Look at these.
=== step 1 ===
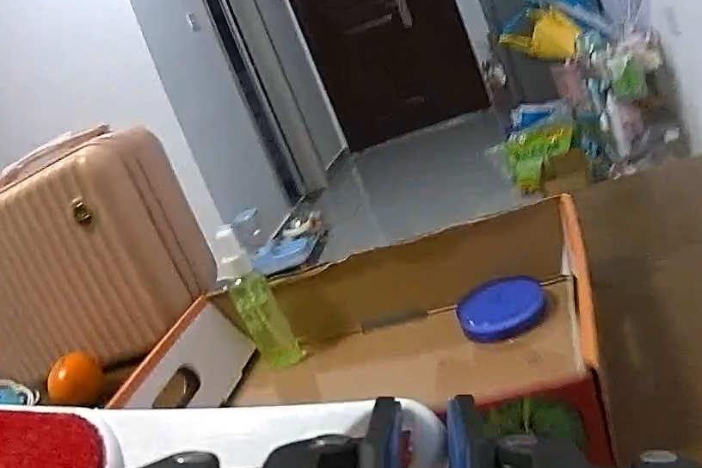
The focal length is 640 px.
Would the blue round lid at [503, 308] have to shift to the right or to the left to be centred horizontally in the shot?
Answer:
left
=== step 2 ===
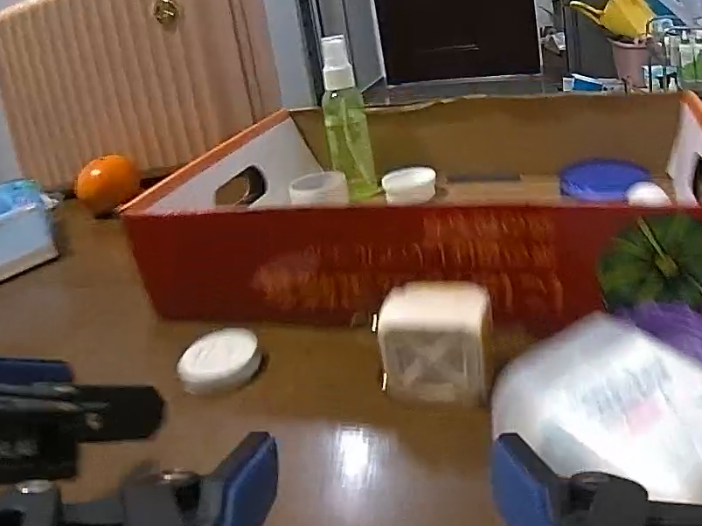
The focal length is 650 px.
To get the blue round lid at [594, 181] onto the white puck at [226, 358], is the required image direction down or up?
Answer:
down
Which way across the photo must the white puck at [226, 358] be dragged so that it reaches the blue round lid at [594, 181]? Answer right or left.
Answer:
right
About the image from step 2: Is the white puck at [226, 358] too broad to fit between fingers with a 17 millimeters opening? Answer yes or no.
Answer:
Yes
